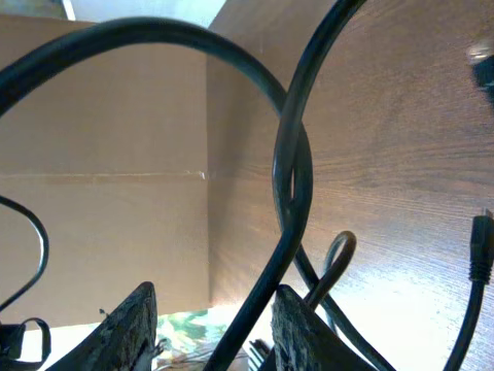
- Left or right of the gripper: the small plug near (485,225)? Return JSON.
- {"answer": "right"}
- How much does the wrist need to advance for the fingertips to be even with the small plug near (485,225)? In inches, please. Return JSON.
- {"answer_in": 5.6}
